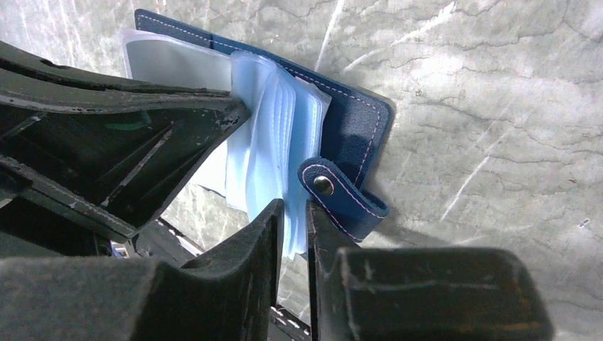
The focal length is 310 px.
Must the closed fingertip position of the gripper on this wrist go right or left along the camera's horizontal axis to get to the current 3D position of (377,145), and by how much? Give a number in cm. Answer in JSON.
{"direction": "right", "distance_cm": 3.5}

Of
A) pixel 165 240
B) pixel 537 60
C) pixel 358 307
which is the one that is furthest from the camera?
pixel 165 240

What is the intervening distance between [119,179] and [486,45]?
0.149m

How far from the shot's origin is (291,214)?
15.5cm

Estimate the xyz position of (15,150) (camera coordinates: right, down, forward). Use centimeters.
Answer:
(-9.7, -0.6, 10.2)

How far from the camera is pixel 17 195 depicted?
0.104 metres

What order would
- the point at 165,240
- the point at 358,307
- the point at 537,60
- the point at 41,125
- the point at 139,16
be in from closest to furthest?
1. the point at 358,307
2. the point at 537,60
3. the point at 41,125
4. the point at 139,16
5. the point at 165,240

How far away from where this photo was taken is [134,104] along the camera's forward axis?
12.2 centimetres

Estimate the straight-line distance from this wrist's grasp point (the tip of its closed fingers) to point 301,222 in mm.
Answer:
10

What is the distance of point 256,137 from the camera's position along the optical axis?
0.157 metres

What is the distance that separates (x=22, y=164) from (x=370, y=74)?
0.126m

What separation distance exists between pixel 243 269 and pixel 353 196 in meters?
0.067

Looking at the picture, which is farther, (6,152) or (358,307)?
(6,152)

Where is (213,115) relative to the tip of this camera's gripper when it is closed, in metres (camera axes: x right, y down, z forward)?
(-0.040, -0.045, 0.000)

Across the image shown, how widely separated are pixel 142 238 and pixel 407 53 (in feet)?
1.210

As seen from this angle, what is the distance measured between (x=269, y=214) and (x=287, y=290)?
110mm

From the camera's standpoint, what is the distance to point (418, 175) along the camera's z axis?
12.2cm

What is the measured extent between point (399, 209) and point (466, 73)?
0.197 ft

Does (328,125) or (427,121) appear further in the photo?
(328,125)

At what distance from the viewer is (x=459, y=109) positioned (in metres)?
0.104

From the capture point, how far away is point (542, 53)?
0.086 m

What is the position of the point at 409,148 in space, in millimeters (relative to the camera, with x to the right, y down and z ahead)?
(40, -8, 120)

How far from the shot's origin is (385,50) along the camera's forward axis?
0.113 metres

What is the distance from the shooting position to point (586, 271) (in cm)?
9.7

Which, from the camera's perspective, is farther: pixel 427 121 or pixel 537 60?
pixel 427 121

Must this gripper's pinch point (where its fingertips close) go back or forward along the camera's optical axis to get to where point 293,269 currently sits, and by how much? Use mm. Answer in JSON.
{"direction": "forward", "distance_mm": 49}

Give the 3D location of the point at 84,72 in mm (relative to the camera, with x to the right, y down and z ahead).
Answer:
(-94, -41, 129)
